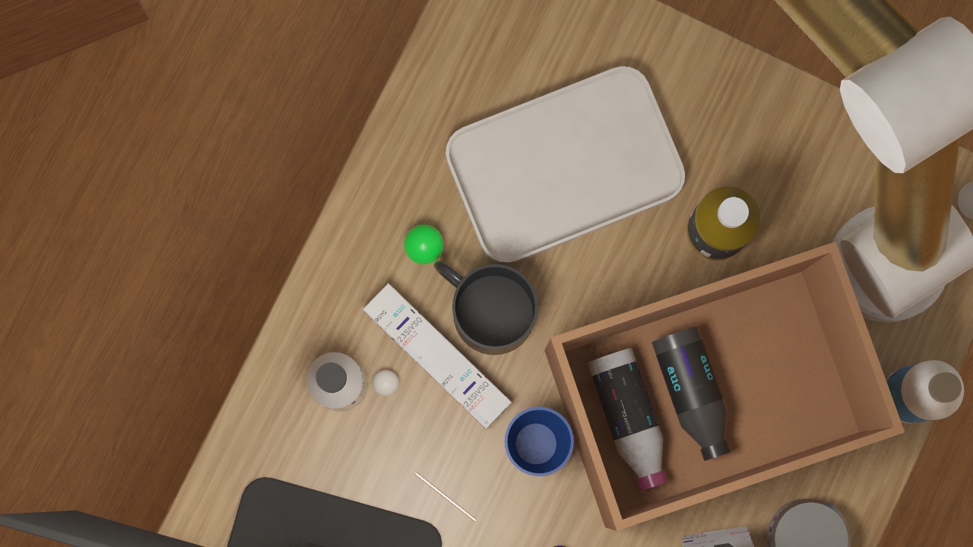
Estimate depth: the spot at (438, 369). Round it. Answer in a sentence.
The distance between the camera and the spot at (438, 369) comes out to 2.0 m.
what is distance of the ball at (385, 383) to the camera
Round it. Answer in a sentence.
From the lens, the ball at (385, 383) is about 2.0 m away.
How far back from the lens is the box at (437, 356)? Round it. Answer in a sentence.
From the lens, the box at (437, 356) is about 2.0 m away.
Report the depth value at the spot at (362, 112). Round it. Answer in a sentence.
The estimated depth of the spot at (362, 112) from the camera is 2.7 m.
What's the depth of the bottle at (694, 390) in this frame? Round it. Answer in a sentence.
The camera sees the bottle at (694, 390) at a depth of 2.0 m.
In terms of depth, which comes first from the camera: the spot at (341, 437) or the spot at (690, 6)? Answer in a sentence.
Checking the spot at (341, 437) against the spot at (690, 6), the one with less depth is the spot at (341, 437).
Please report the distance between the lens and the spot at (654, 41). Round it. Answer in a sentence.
From the lens, the spot at (654, 41) is about 2.1 m away.
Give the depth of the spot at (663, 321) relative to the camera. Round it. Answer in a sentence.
The camera is separated from the spot at (663, 321) by 2.0 m.
